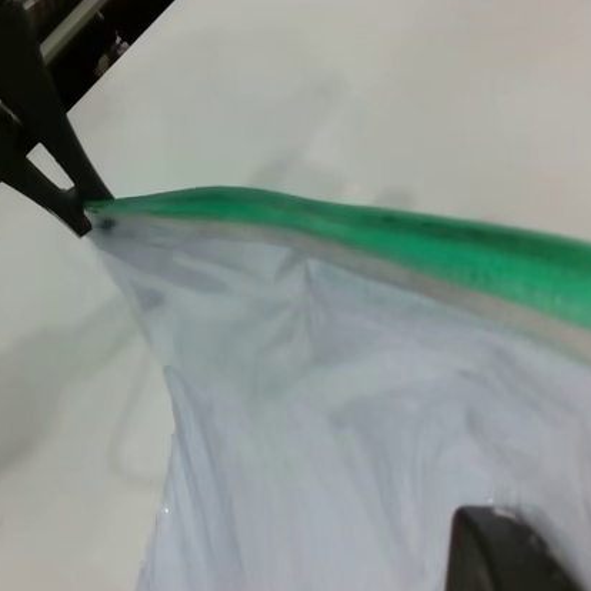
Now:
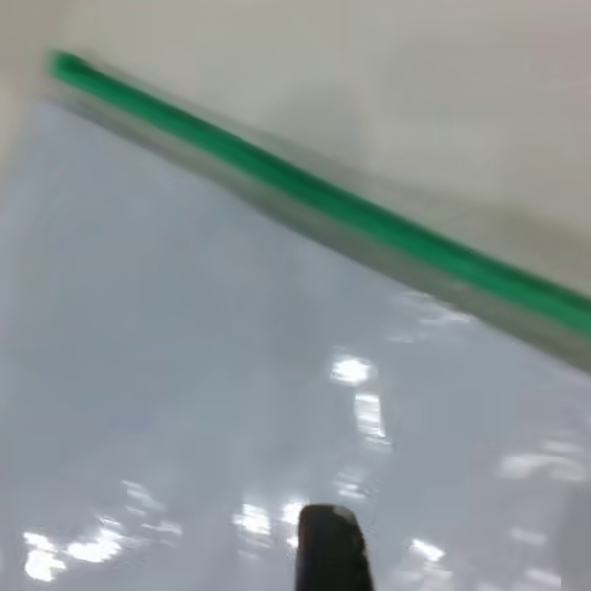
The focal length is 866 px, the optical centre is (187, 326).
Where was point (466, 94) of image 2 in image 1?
out of view
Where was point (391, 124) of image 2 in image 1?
out of view
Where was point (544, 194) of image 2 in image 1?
out of view
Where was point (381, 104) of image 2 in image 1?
out of view
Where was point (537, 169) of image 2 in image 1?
out of view
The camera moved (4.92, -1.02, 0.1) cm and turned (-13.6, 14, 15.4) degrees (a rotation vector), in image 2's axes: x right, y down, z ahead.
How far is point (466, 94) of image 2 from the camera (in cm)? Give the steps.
Same point in image 1: out of view, so can't triangulate
Depth by eye ≈ 22.2 cm
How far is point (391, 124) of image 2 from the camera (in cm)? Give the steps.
Same point in image 1: out of view, so can't triangulate
Depth by eye ≈ 23.3 cm
